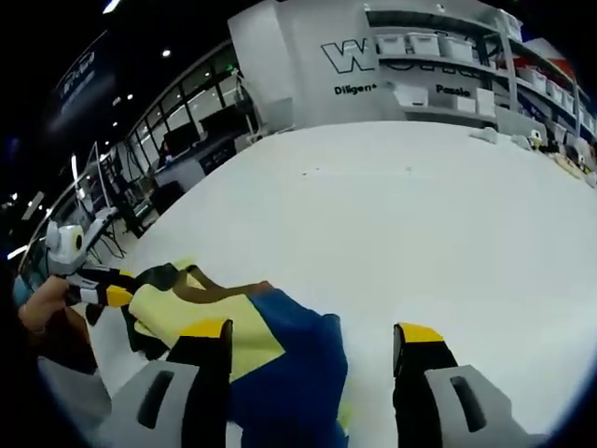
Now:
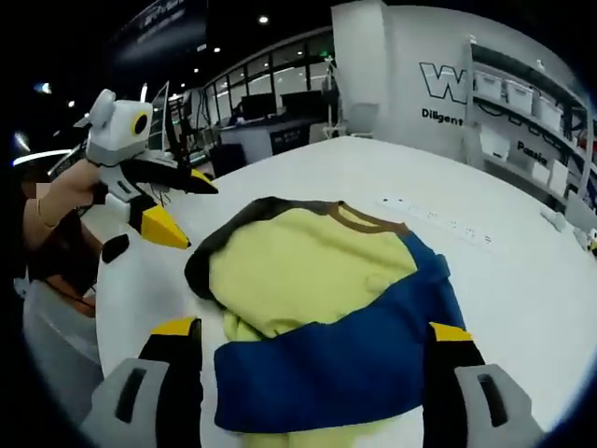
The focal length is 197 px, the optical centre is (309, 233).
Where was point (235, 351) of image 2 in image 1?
hidden
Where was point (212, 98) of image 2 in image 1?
[137, 146]
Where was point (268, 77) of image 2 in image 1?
[183, 107]
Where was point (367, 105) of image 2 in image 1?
[281, 101]
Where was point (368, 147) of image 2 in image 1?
[288, 139]
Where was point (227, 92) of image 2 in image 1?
[149, 136]
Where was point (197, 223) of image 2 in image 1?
[157, 256]
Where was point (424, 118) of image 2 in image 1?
[338, 95]
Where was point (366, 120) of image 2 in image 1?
[284, 116]
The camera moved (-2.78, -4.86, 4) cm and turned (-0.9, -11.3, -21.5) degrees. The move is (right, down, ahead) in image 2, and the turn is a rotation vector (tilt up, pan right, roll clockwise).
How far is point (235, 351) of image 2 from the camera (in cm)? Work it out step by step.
Match in image 1: hidden, so can't triangulate
Estimated depth ≈ 14.9 cm
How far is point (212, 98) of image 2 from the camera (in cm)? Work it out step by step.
Match in image 1: (137, 146)
Lens distortion: too large to triangulate
Estimated depth ≈ 452.4 cm
